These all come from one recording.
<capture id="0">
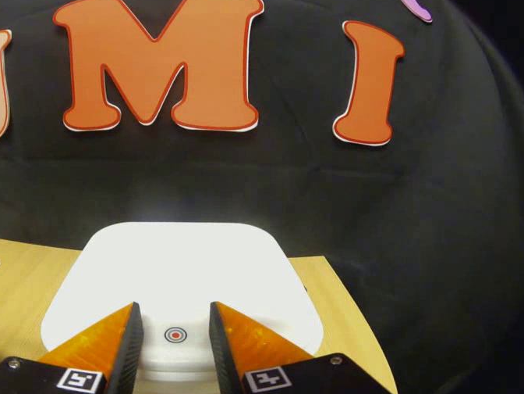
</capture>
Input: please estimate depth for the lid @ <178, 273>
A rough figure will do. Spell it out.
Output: Nineteen centimetres
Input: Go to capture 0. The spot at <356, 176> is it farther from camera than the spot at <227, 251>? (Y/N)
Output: Y
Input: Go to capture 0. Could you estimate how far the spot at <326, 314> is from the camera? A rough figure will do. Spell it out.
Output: Fifty-one centimetres
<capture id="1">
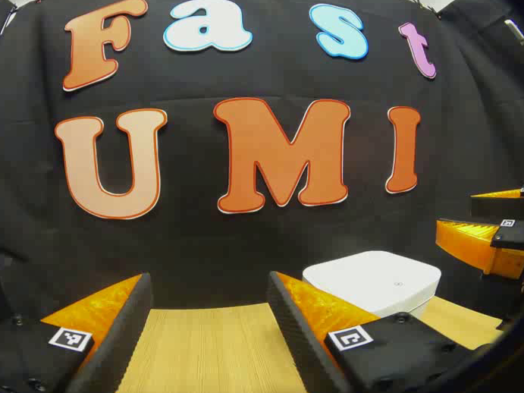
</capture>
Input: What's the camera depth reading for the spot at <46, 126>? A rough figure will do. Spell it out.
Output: Twenty-nine centimetres
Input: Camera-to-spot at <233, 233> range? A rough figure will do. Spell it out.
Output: Forty-one centimetres
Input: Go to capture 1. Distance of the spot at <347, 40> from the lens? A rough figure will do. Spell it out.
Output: Thirty-eight centimetres
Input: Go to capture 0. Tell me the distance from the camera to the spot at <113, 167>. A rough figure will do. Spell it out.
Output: Forty centimetres
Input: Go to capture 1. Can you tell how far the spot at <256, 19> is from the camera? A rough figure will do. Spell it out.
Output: Thirty-four centimetres
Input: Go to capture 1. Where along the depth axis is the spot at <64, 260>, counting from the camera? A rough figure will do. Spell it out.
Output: Thirty-four centimetres
